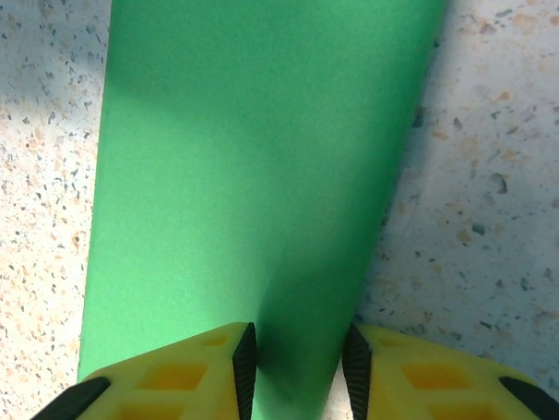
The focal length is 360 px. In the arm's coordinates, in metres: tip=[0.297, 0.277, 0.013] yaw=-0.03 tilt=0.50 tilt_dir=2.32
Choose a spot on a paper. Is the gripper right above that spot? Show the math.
Paper: at (258, 147)
Going straight down, the gripper lands at: (303, 338)
Offset right in the image ≈ -0.011 m
Offset up in the image ≈ 0.050 m
Image right, in the arm's axes = (cos(yaw), sin(yaw)) = (cos(-0.03), sin(-0.03)) = (1.000, -0.030)
Image up, in the arm's axes = (-sin(yaw), cos(yaw)) = (0.030, 1.000)
Move = offset right × image right + offset up × image up = -0.011 × (1.000, -0.030) + 0.050 × (0.030, 1.000) = (-0.009, 0.050) m
New position = tip + move = (0.297, 0.277) + (-0.009, 0.050) = (0.288, 0.327) m
Length of the move = √((-0.009)² + 0.050²) = 0.051 m
Lined up (within 0.02 m)? 0.051 ≥ 0.02, so no
